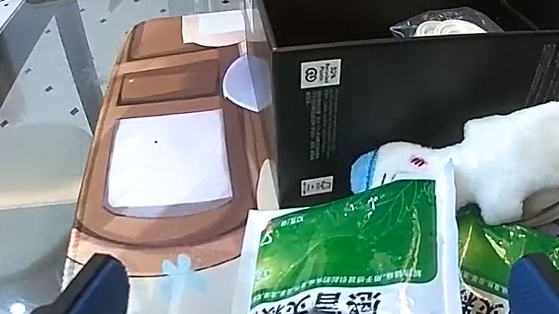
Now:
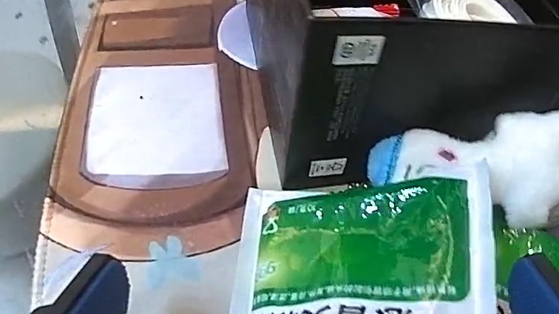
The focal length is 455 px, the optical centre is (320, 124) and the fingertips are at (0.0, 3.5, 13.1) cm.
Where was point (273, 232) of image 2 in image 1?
[268, 243]
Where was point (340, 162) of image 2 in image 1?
[327, 180]
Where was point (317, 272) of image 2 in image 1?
[302, 271]
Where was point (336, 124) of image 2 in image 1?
[315, 144]
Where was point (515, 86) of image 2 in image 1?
[490, 95]
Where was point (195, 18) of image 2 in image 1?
[203, 72]
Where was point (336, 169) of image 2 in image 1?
[325, 187]
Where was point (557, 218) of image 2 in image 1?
[541, 213]
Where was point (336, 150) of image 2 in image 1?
[321, 169]
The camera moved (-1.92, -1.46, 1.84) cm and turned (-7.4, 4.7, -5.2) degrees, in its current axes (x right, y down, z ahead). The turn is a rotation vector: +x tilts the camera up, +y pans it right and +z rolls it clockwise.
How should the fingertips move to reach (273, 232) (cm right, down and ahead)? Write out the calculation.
Match in image 1: (268, 243)
Lens distortion: small
Without the rotation = (268, 243) rotated by (7.4, -4.7, 5.2) degrees = (224, 176)
Parallax in y = 176 - 232 = -56 px
Pixels from centre = 176 - 124 = 52 px
Depth = (focal length × move down - pixels from centre × move ahead) / parallax = (455 × (-1.46) - 52 × 1.84) / (-56) = (-664.3 - 95.68) / (-56) = -759.98 / (-56) = 13.6 cm
Right of the camera = (x - centre x) × depth / focal length = (273 - 320) × 13.6 / 455 = -1.4 cm
Down from the camera = (y - centre y) × depth / focal length = (232 - 124) × 13.6 / 455 = 3.2 cm
From the fingertips = (right, down, depth) - fingertips = (-1.4, 3.2, 13.6) - (0.0, 3.5, 13.1) = (-1.4, -0.3, 0.5) cm
Between the fingers? maybe
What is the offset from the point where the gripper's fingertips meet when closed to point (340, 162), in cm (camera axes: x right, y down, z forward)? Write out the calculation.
Match in image 1: (327, 180)
Lens distortion: small
Without the rotation = (327, 180) rotated by (7.4, -4.7, 5.2) degrees = (287, 120)
Parallax in x = 287 - 340 = -53 px
Pixels from centre = 287 - 320 = -33 px
Depth = (focal length × move right - pixels from centre × move ahead) / parallax = (455 × (-1.92) - (-33) × 1.84) / (-53) = (-873.6 - (-60.72)) / (-53) = -812.88 / (-53) = 15.3 cm
Right of the camera = (x - centre x) × depth / focal length = (340 - 320) × 15.3 / 455 = 0.7 cm
Down from the camera = (y - centre y) × depth / focal length = (162 - 124) × 15.3 / 455 = 1.3 cm
From the fingertips = (right, down, depth) - fingertips = (0.7, 1.3, 15.3) - (0.0, 3.5, 13.1) = (0.7, -2.2, 2.2) cm
Between the fingers? no
